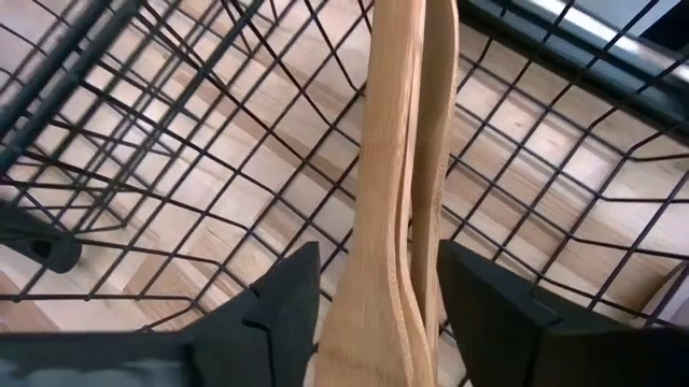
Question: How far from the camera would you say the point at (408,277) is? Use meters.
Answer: Roughly 0.150 meters

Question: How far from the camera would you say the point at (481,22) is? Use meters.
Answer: Roughly 0.215 meters

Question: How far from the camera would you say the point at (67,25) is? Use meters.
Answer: Roughly 0.265 meters

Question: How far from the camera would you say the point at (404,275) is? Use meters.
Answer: Roughly 0.148 meters

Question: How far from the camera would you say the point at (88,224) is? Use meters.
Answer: Roughly 0.235 meters

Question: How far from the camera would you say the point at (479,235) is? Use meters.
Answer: Roughly 0.208 meters

